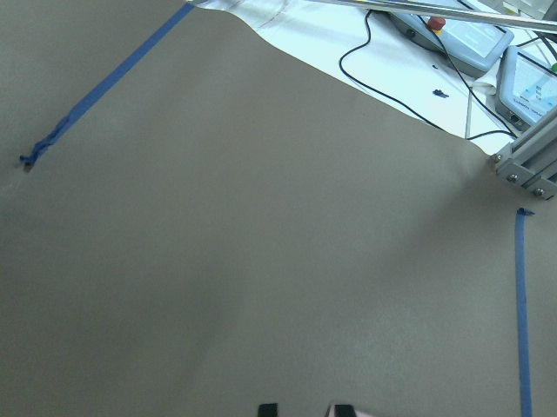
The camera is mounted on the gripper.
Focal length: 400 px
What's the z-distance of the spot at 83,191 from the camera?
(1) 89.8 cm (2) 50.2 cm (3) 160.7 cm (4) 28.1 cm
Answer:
4
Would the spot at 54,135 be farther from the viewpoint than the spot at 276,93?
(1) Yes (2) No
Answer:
2
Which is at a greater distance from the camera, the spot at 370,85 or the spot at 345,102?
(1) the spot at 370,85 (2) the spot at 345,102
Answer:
1
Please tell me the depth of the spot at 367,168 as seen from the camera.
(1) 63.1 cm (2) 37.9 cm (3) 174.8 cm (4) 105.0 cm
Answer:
2
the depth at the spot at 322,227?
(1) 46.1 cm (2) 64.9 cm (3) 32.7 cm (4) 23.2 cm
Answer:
3
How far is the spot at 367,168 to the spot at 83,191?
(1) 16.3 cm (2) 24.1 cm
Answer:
2
